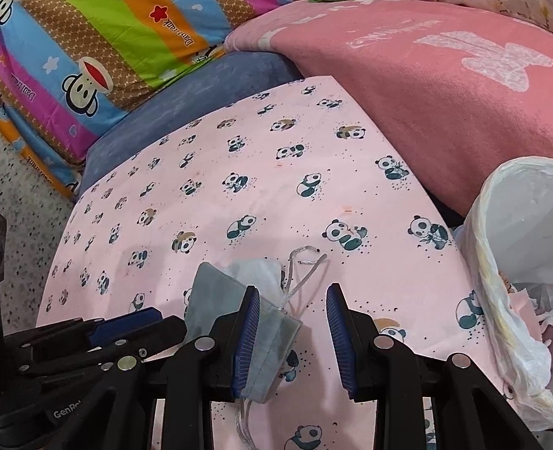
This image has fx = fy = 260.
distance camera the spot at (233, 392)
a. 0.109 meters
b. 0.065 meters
b.

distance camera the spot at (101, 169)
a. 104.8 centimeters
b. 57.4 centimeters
b.

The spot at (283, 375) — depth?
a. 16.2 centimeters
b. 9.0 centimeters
a.

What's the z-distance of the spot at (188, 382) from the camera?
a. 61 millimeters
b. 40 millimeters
a.

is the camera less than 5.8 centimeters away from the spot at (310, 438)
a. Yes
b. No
b.

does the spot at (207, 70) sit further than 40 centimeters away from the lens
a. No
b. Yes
b.

